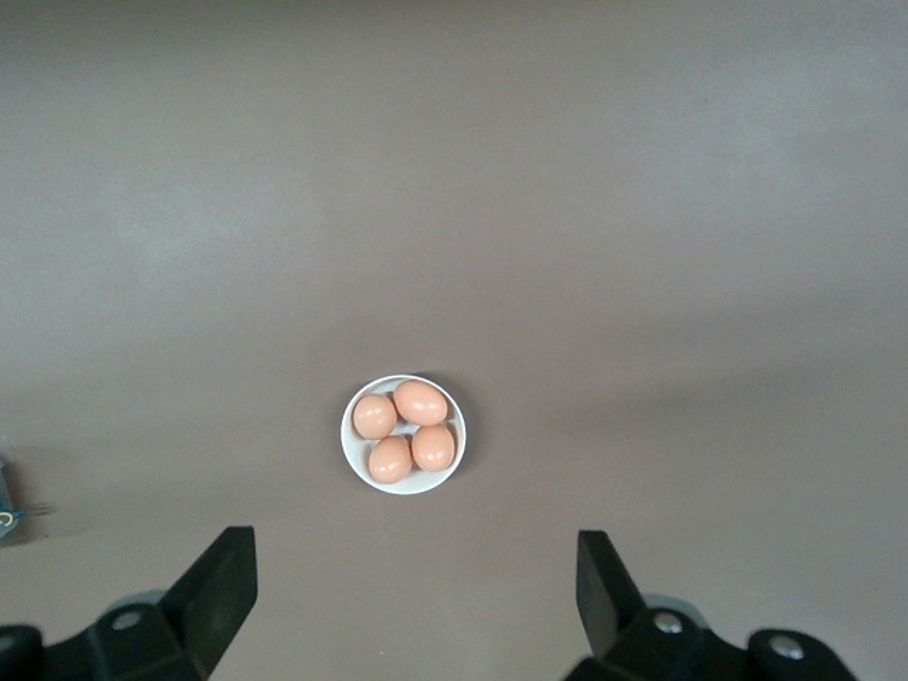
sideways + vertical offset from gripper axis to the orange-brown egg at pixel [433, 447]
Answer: 0.8 cm to the left and 7.5 cm down.
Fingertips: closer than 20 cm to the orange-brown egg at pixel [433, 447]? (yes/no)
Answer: No.
